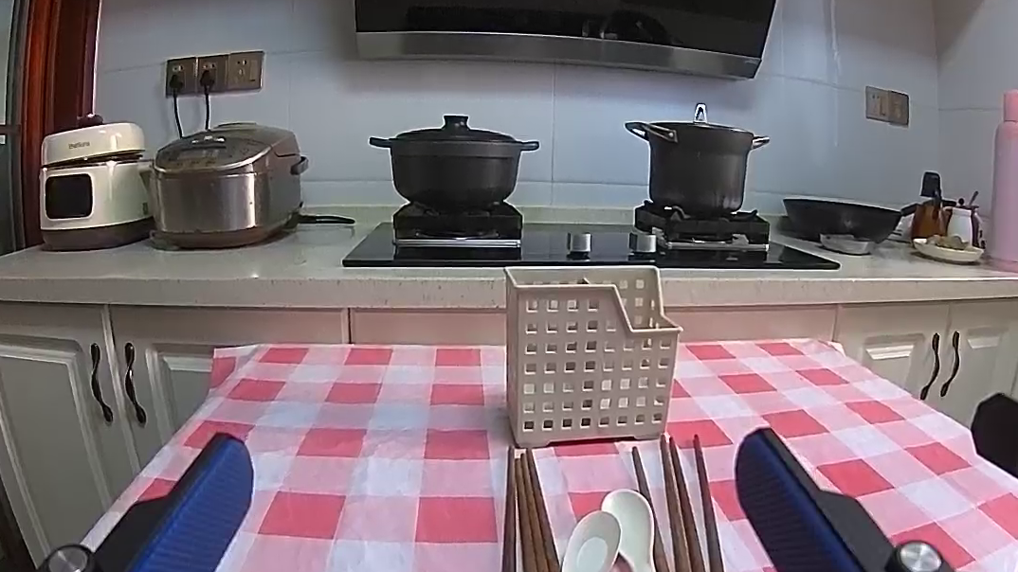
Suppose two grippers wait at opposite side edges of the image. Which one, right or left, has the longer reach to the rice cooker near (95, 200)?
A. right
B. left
A

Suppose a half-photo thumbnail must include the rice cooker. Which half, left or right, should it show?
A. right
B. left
B

